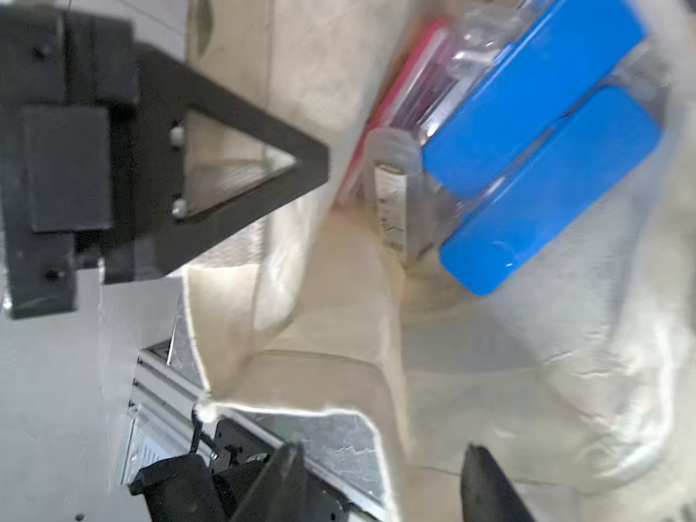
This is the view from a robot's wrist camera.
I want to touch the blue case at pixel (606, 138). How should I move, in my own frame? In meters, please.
0.133 m to the right, 0.007 m up and 0.201 m forward to reach the blue case at pixel (606, 138).

